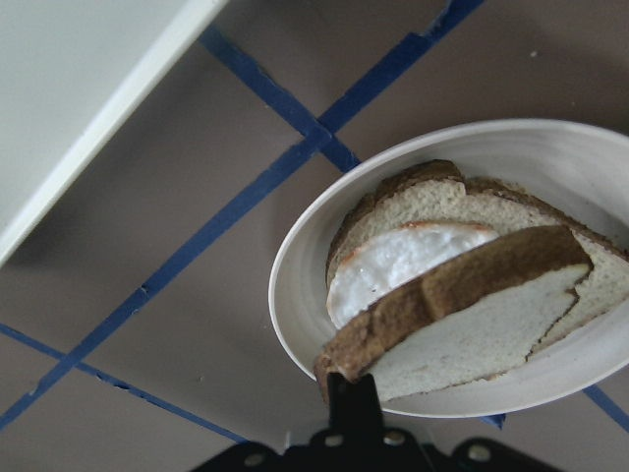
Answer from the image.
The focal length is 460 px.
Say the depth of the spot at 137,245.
About 0.238 metres
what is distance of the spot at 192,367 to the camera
About 0.308 metres
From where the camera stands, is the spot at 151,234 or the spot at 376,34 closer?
The spot at 376,34
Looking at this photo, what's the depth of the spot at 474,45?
About 0.166 metres
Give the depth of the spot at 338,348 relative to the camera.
About 0.154 metres
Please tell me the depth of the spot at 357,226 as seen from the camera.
About 0.201 metres
